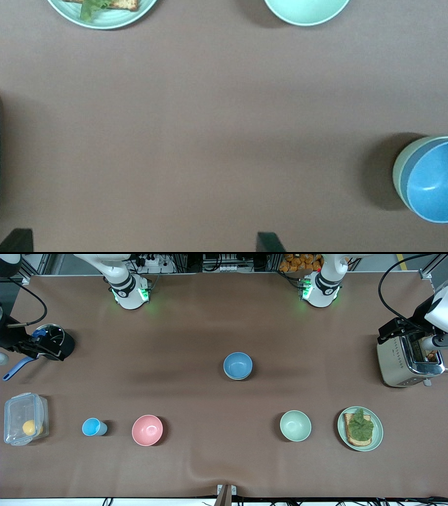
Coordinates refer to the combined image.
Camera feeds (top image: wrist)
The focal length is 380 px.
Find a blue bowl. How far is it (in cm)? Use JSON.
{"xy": [445, 182], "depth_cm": 60.6}
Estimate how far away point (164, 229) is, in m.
0.659
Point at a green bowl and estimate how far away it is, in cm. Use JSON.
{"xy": [399, 169], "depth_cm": 58.6}
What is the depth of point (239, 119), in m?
0.619
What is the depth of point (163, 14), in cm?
59.1
